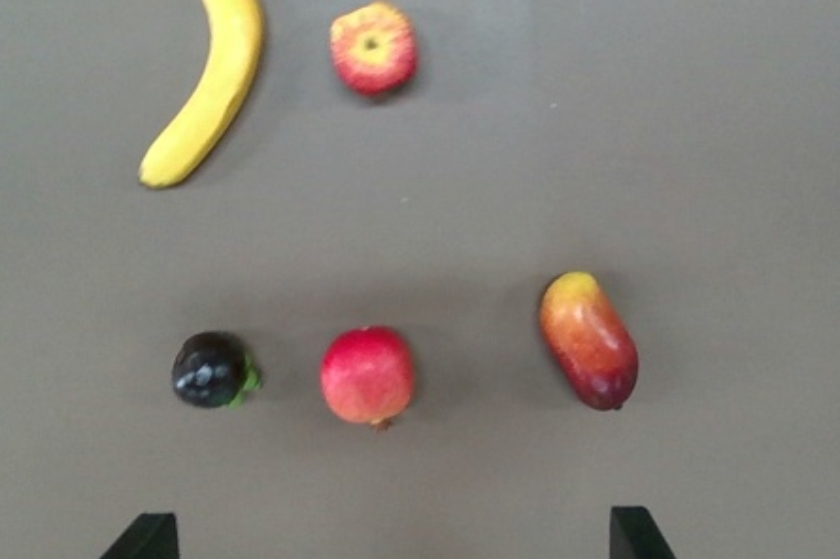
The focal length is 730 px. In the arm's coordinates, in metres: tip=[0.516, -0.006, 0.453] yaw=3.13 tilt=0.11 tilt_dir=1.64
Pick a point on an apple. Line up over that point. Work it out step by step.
Apple: at (374, 53)
Going straight down, the gripper lands at: (428, 214)
Offset right in the picture: about -0.036 m
Offset up in the picture: about 0.128 m
Picture right, in the arm's axes = (cos(yaw), sin(yaw)) = (cos(3.13), sin(3.13)) = (-1.000, 0.012)
Picture up, in the arm's axes = (-sin(yaw), cos(yaw)) = (-0.012, -1.000)
Move = offset right * picture right + offset up * picture up = -0.036 * (-1.000, 0.012) + 0.128 * (-0.012, -1.000) = (0.034, -0.128) m
Goal = tip + move = (0.516, -0.006) + (0.034, -0.128) = (0.550, -0.134) m
Length of the move = sqrt(0.034^2 + (-0.128)^2) = 0.132 m
Already lined up (within 0.02 m)? 0.132 >= 0.02, so no
